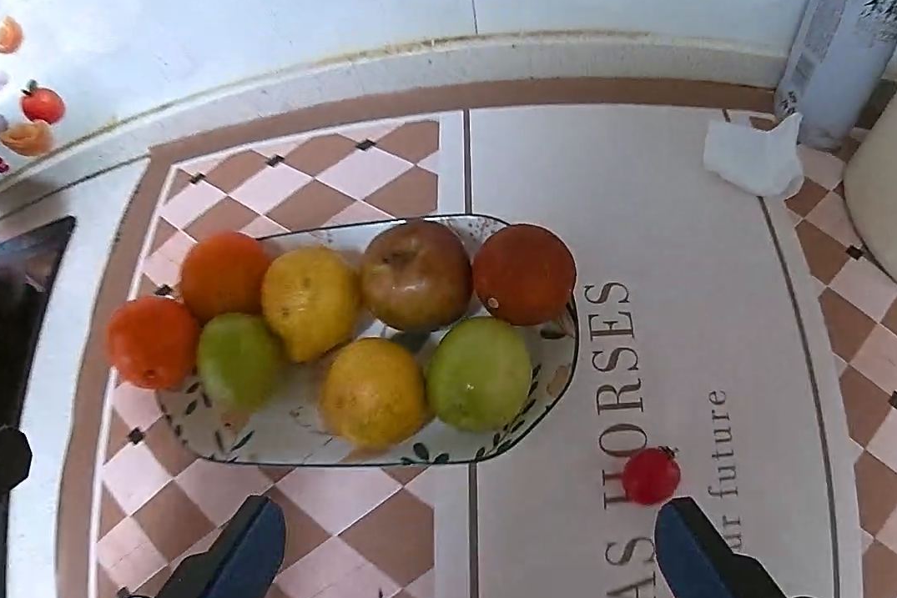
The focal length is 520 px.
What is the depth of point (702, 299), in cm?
31.4
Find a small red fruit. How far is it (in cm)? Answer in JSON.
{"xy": [649, 479], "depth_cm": 25.7}
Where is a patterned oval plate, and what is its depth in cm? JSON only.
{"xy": [284, 434], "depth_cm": 30.0}
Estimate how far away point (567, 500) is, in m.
0.280
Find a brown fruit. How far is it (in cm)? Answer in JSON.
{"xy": [413, 268], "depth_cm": 26.9}
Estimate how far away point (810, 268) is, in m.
0.312
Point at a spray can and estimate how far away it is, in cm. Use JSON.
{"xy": [849, 46], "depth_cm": 24.8}
